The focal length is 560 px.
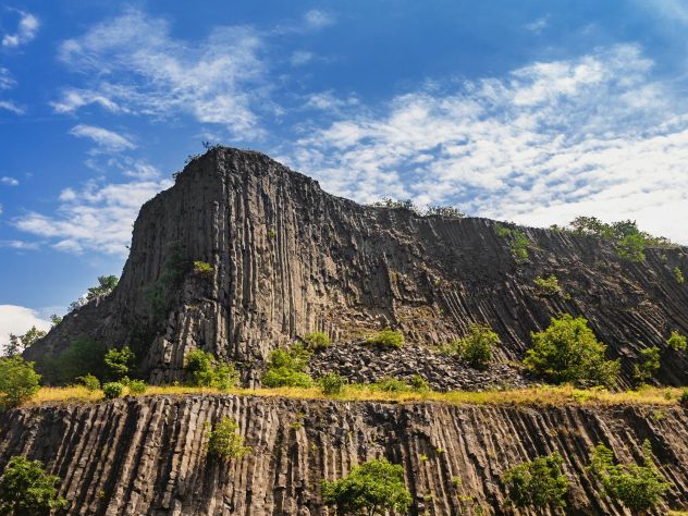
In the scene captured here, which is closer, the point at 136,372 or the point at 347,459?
the point at 347,459

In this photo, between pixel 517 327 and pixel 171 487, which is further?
pixel 517 327

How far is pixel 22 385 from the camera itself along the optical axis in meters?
40.4

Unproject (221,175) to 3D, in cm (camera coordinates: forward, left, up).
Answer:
(6561, 1446, 955)

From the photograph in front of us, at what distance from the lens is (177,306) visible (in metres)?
56.7

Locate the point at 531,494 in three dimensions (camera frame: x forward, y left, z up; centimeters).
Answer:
(3519, -1168, -1485)

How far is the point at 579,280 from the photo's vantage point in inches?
3167

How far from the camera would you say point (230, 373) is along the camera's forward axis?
168 ft

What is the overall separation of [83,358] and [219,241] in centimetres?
1890

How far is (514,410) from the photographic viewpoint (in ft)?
142

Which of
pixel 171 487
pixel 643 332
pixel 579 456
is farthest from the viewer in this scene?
pixel 643 332

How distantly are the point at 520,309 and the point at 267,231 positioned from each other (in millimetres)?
34915

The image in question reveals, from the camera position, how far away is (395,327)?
229 ft

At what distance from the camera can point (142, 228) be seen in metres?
72.1

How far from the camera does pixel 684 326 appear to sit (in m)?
74.1

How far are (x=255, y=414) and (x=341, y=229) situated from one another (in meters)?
42.7

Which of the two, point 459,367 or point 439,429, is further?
point 459,367

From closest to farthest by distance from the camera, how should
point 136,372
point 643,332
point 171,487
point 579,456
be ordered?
point 171,487, point 579,456, point 136,372, point 643,332

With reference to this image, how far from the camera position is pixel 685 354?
6946 centimetres

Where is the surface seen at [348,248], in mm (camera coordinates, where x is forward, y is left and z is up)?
(77124, -552, 1167)

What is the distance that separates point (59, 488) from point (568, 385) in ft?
140

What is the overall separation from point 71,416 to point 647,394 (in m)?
46.5

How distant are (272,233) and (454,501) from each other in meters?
39.3
